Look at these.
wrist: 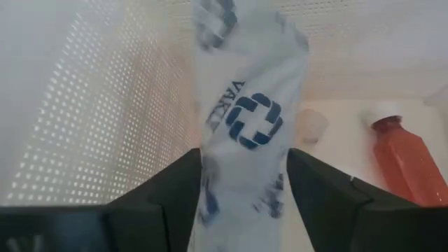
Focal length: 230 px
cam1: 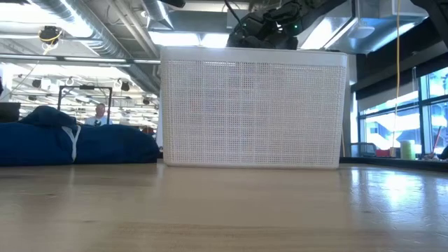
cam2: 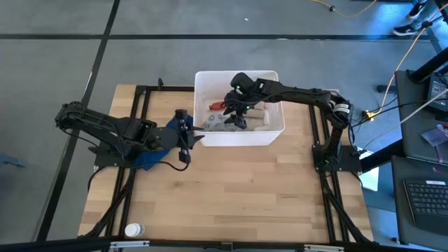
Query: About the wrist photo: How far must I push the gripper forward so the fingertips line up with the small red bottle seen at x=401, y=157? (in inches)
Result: About 4.0 inches.
